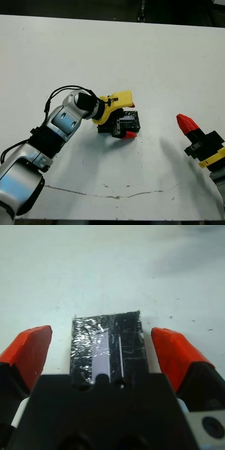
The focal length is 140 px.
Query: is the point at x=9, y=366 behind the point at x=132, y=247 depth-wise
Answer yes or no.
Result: No
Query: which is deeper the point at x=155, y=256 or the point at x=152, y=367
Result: The point at x=155, y=256
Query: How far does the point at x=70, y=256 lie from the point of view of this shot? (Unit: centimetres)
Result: 16.5 cm
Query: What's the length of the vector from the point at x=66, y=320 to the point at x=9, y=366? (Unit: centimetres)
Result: 7.3 cm
